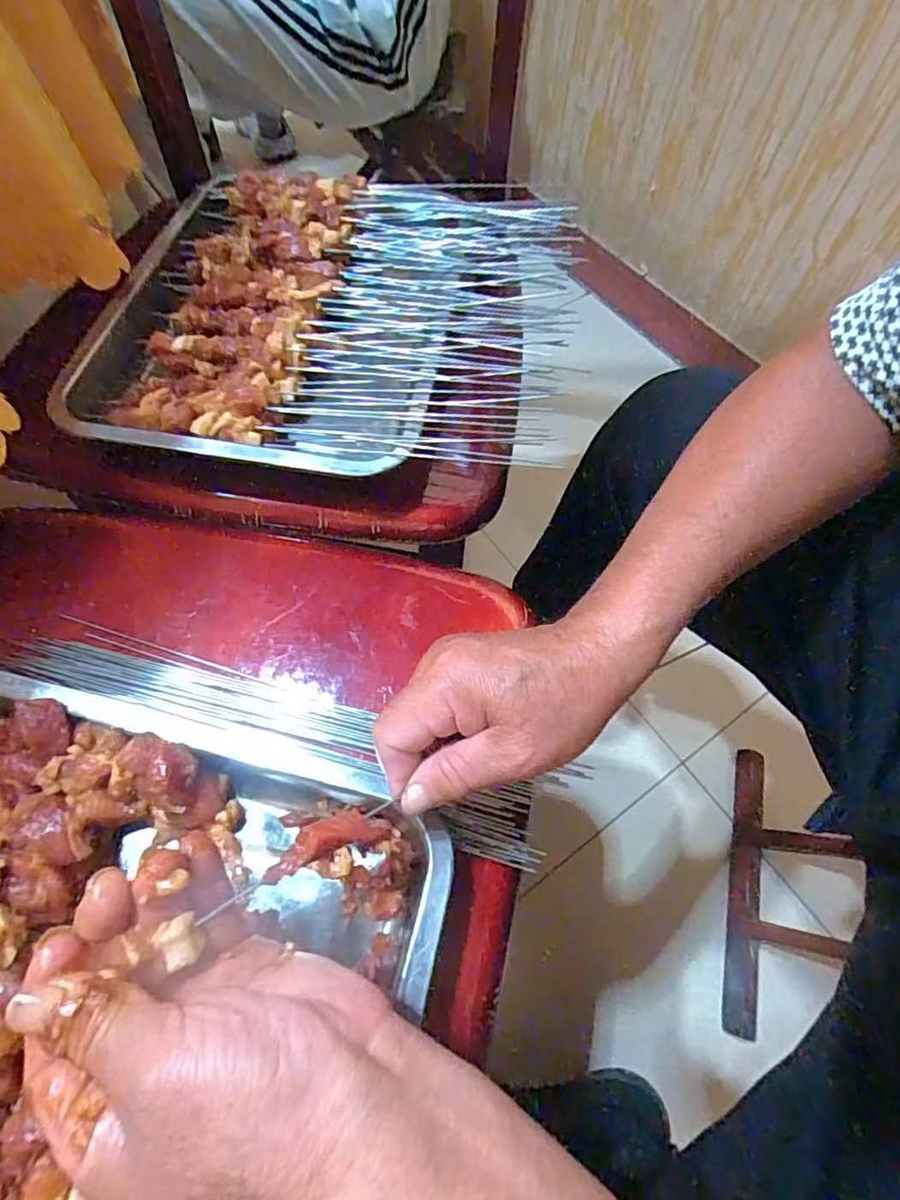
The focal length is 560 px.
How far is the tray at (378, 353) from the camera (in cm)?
46.5
